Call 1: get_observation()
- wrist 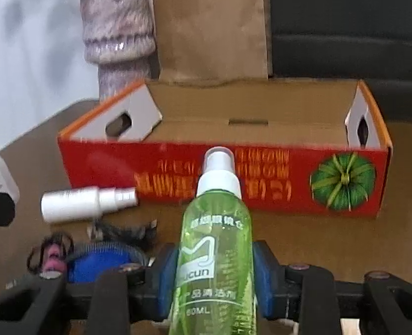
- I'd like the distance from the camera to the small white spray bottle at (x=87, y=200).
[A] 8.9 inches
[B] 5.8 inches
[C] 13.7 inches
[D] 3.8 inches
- [C]
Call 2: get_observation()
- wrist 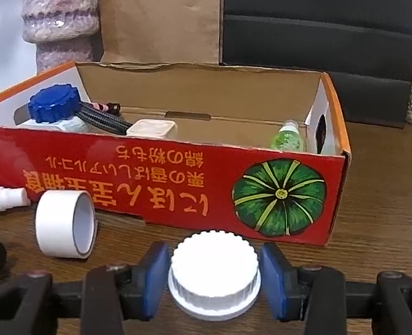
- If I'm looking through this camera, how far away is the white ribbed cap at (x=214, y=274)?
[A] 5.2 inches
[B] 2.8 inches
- [A]
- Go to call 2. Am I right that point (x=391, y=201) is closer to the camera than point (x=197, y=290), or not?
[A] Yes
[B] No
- [B]
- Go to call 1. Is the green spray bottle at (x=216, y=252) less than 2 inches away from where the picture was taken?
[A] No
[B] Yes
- [A]
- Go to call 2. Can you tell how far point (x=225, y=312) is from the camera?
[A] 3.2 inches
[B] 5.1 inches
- [B]
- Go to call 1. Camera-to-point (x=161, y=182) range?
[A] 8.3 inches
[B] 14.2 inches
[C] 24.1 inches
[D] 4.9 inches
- [B]
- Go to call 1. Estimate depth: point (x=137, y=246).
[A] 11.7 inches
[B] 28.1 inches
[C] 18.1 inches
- [A]
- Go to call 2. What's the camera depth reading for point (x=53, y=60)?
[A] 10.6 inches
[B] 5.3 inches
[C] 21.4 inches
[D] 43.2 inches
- [C]
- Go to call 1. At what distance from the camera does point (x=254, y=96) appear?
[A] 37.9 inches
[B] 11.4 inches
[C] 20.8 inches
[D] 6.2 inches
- [C]
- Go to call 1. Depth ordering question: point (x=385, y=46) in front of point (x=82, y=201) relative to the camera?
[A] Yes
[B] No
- [B]
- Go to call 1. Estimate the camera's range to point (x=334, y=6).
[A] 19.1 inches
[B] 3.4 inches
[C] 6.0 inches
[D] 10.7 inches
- [A]
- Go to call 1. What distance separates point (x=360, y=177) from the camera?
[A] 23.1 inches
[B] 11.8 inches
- [B]
